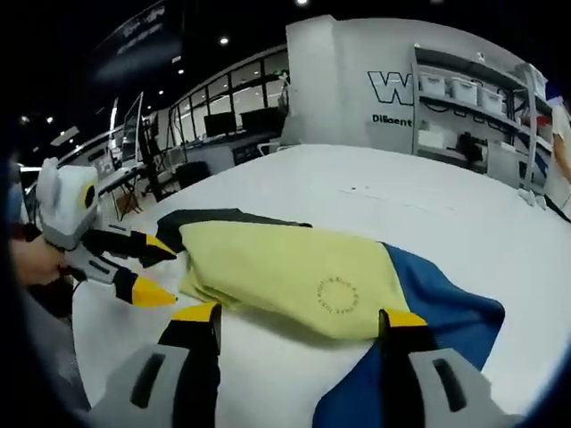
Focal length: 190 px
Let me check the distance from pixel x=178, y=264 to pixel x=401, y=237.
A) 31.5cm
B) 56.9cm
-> A
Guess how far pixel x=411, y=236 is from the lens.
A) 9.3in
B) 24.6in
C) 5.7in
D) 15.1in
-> A
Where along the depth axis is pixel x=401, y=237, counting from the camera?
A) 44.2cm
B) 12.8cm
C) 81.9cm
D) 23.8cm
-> D
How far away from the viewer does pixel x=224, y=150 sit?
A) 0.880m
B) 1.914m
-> B
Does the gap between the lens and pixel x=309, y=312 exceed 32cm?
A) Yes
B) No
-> B
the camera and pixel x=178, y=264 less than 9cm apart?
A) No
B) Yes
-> A
